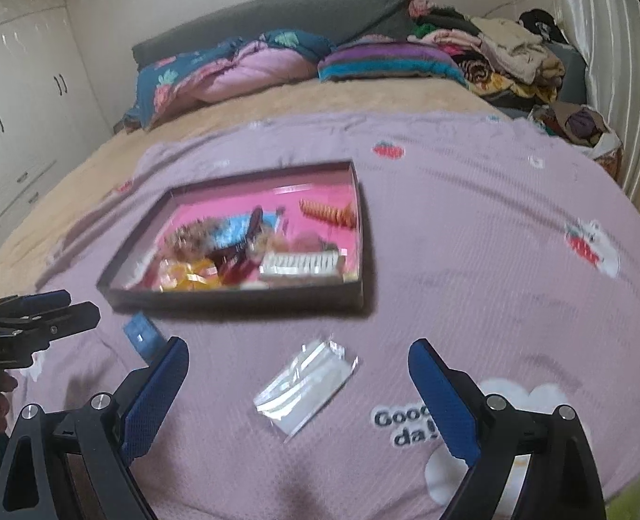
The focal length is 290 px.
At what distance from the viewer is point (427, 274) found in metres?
0.261

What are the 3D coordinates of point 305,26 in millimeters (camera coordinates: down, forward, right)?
(-1576, 1475, -64)

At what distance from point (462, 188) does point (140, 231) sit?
1.502ft

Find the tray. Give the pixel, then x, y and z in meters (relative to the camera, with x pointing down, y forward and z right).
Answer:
(234, 300), at (0.036, 0.248, -0.076)

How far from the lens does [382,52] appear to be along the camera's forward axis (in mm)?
945

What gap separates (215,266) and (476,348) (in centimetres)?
26.2

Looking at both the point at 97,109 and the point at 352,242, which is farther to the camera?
the point at 97,109

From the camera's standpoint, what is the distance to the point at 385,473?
0.148 m

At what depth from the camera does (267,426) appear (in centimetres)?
18.3

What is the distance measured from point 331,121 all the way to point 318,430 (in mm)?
615

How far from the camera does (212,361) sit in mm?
229

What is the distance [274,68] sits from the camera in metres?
1.099

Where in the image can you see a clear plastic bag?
[305, 386]

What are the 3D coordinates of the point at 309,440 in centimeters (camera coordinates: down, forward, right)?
(12.6, 17.2, -0.5)

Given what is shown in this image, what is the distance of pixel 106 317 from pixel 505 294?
1.447ft

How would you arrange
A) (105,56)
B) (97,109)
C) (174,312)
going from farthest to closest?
(97,109) → (105,56) → (174,312)

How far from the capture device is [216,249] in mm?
298

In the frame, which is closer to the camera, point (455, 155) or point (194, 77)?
point (455, 155)

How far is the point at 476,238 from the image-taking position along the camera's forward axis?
11.15 inches

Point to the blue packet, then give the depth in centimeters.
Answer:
[143,333], 23.5 centimeters
